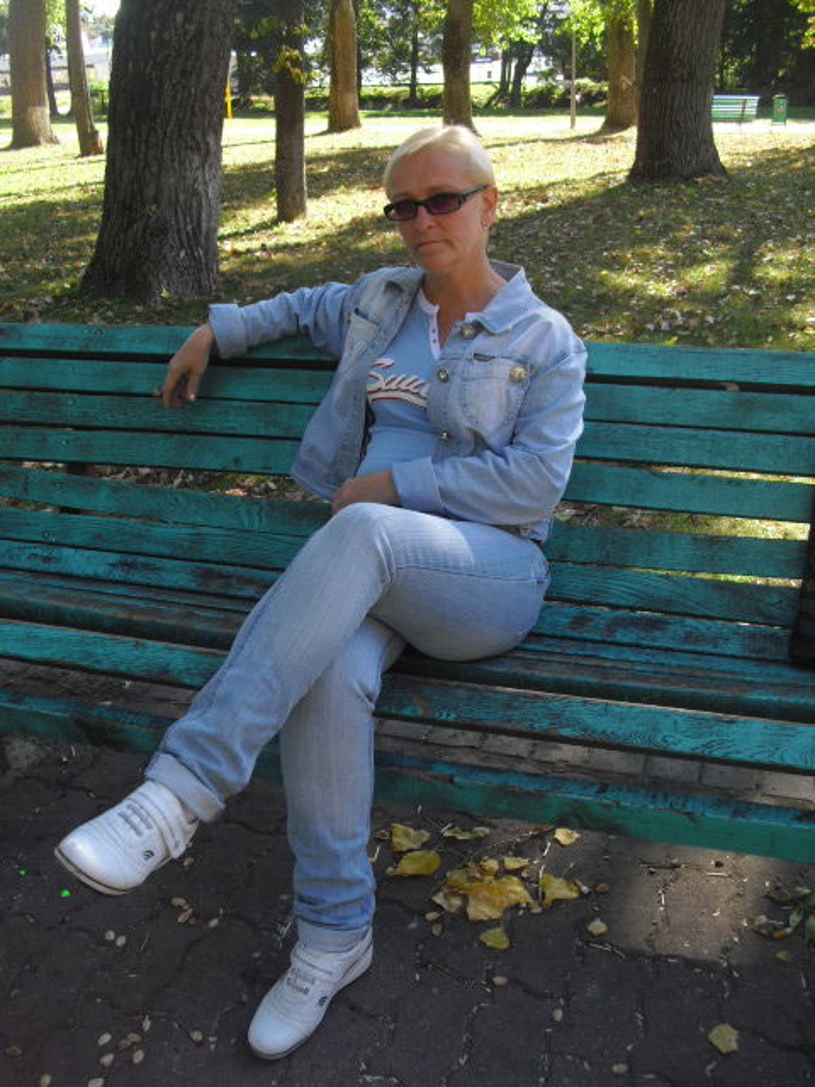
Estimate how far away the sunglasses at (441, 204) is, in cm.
191.5
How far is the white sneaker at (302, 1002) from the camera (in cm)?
180.8
